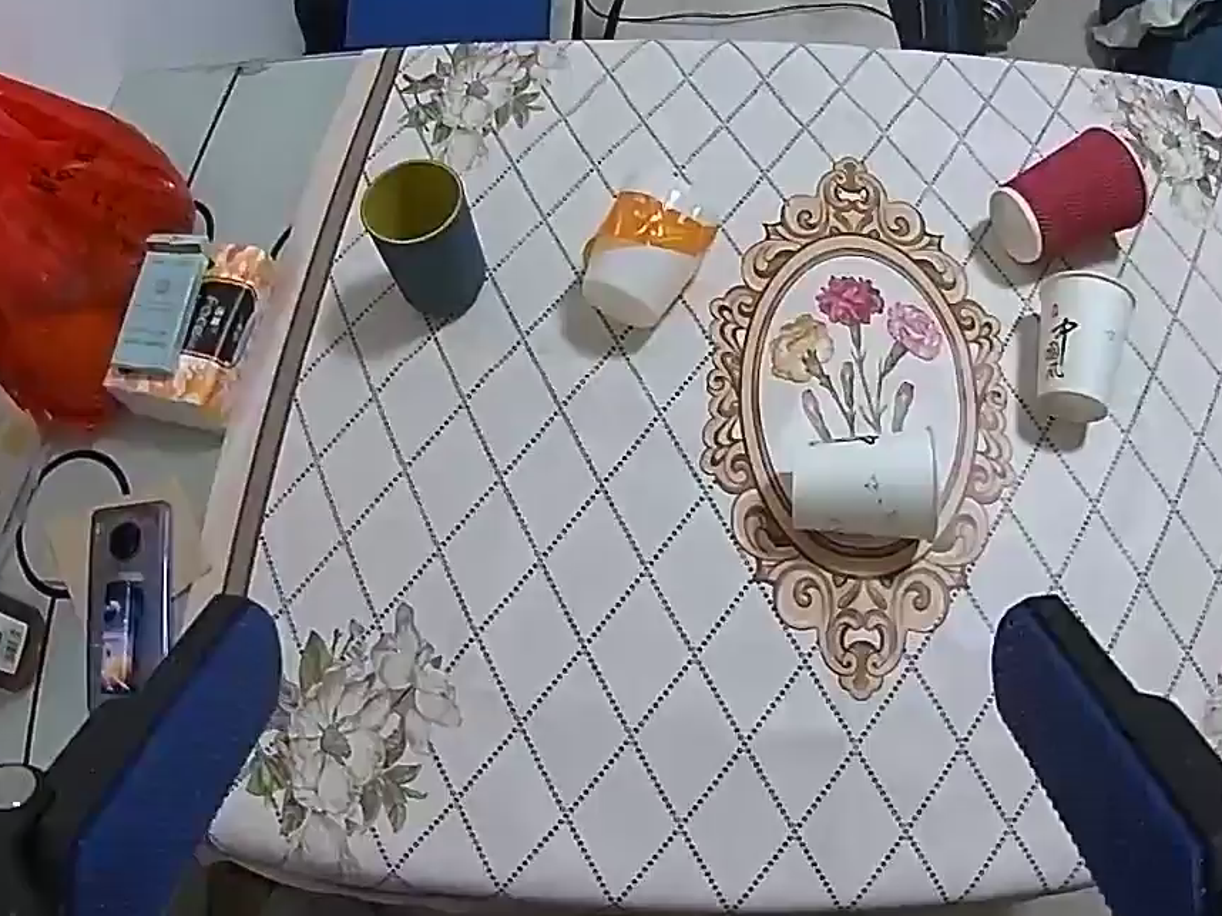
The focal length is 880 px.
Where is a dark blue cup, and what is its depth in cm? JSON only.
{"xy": [415, 204], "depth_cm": 59.9}
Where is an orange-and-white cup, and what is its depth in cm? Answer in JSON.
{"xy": [653, 235], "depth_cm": 59.5}
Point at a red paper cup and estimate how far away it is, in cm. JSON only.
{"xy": [1088, 191], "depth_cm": 59.8}
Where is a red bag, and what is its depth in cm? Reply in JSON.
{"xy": [20, 204], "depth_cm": 53.9}
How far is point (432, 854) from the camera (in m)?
0.467
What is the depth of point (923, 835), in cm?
45.7
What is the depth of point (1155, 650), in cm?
49.7
